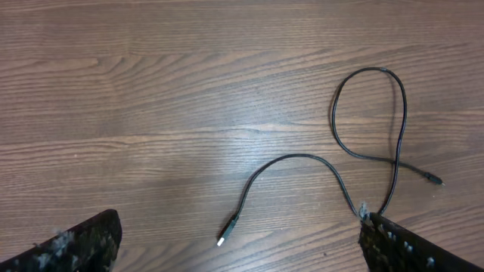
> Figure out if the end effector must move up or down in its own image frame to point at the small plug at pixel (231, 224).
Down.
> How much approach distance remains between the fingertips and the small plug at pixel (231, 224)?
194 millimeters.
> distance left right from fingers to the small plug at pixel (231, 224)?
Left 17 millimeters.
